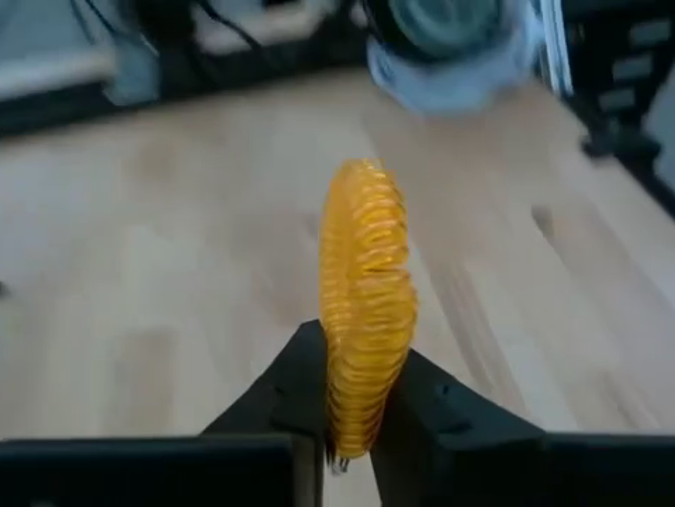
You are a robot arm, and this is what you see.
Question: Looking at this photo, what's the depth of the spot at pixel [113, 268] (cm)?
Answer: approximately 35.3 cm

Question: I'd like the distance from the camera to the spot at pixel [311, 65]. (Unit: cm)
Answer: approximately 51.9 cm

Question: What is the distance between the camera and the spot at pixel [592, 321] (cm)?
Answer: approximately 30.4 cm

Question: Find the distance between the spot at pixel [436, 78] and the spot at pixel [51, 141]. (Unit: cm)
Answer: approximately 41.0 cm

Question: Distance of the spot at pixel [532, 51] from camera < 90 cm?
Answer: yes

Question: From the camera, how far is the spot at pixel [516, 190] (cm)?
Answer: approximately 38.2 cm

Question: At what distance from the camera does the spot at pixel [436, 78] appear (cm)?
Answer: approximately 43.1 cm

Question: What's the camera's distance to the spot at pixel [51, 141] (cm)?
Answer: approximately 47.5 cm

